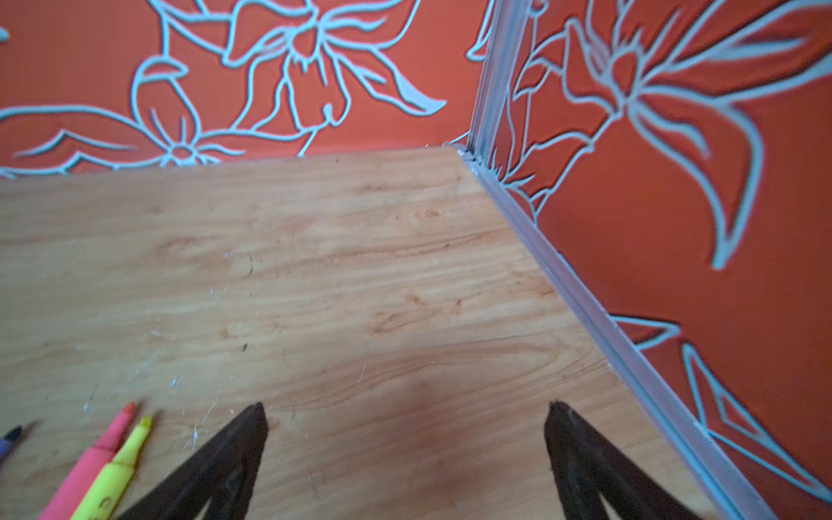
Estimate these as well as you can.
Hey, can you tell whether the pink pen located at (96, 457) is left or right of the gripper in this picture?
Left.
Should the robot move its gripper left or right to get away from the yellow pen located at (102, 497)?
Right.
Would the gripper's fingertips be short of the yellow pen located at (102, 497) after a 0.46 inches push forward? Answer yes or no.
Yes.
